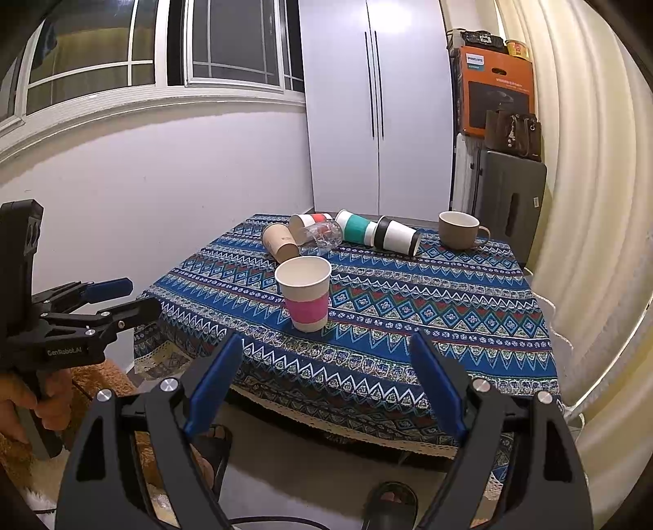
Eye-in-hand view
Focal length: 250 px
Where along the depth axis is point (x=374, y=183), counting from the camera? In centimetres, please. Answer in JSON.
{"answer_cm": 164.2}
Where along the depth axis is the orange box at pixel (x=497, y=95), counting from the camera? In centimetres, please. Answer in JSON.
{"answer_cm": 81.5}
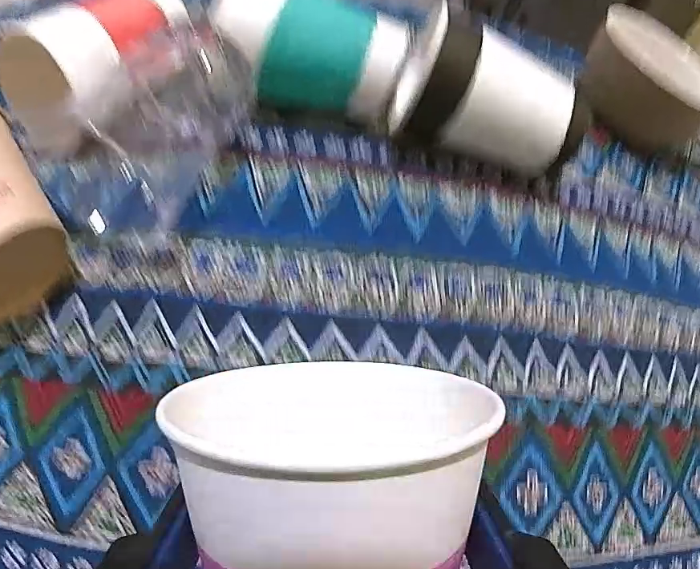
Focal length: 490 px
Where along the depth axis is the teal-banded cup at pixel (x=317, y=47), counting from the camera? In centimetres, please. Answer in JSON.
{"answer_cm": 20.0}
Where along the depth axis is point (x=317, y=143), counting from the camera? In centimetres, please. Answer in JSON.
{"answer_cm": 21.8}
